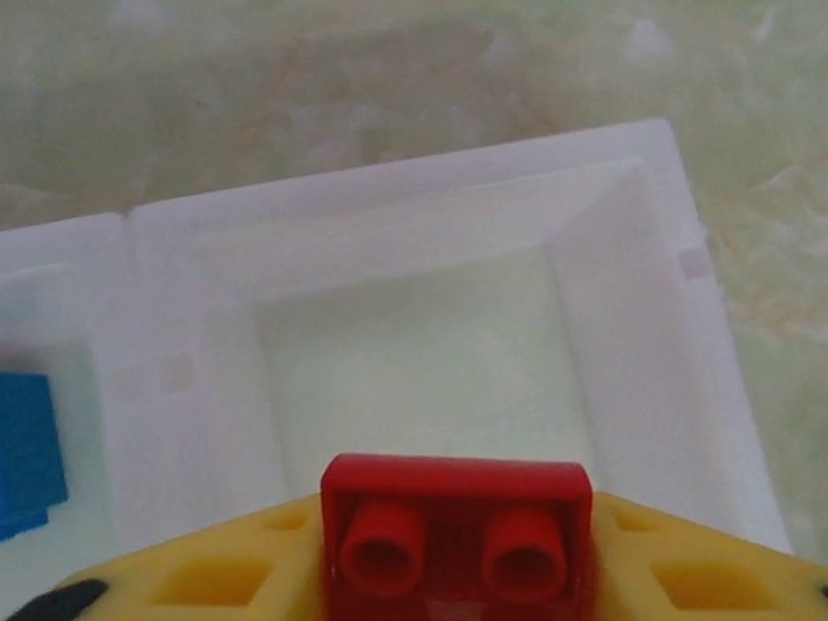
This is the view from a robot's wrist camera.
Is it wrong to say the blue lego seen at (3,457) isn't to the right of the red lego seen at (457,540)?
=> no
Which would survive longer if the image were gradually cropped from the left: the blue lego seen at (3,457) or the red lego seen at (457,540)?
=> the red lego
